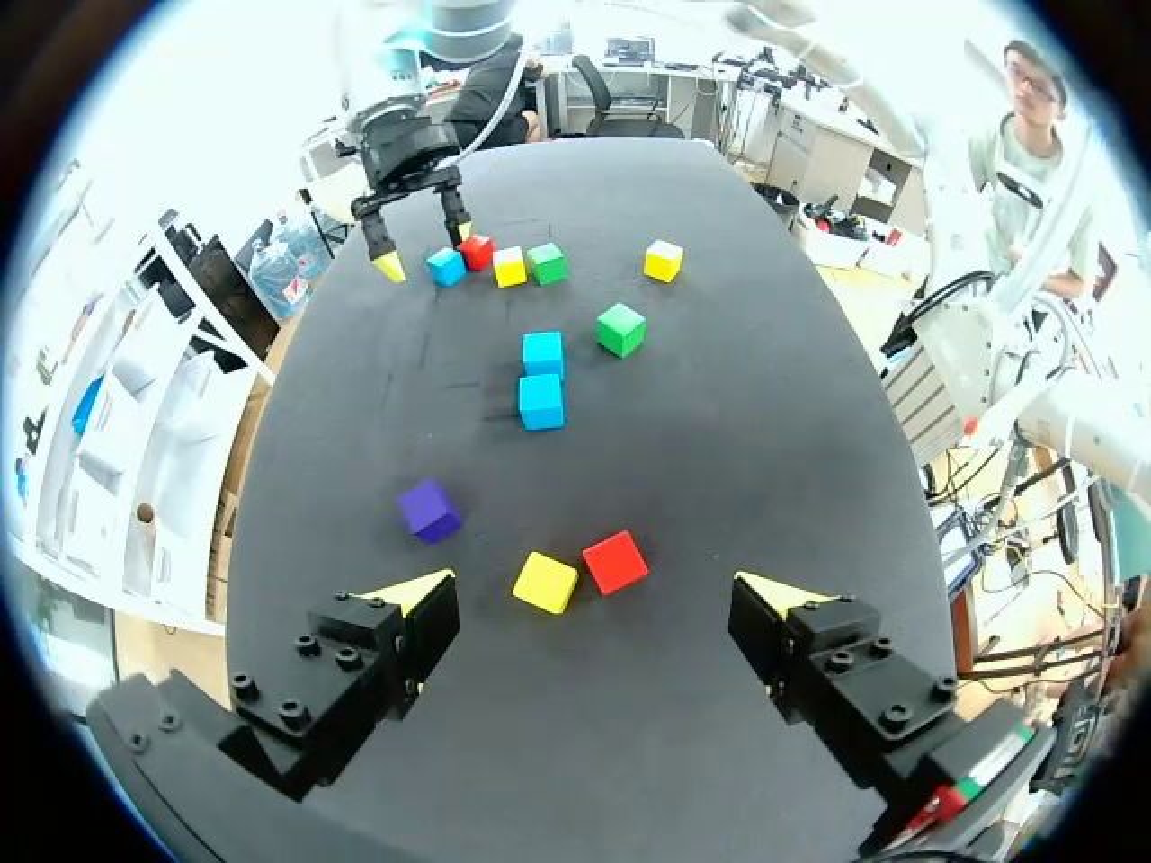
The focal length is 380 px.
**Question:** To crop the blue cube at <542, 391> out of the photo while keeping the yellow cube at <545, 583>, which edge should you trim from: top or bottom?
A) bottom
B) top
**Answer:** B)

**Question:** Which of the purple cube at <428, 513> or the green cube at <621, 328> leaves more empty space between itself and the top of the image?
A) the purple cube
B) the green cube
**Answer:** A)

**Question:** Which side of the purple cube at <428, 513> would I tap, left or right as seen in the image, to move it closer to the small red cube at <617, 565>?
A) left
B) right
**Answer:** A)

**Question:** Would sliding the purple cube at <428, 513> a little rightward in the image bring it nearer to the green cube at <621, 328>?
A) no
B) yes
**Answer:** B)

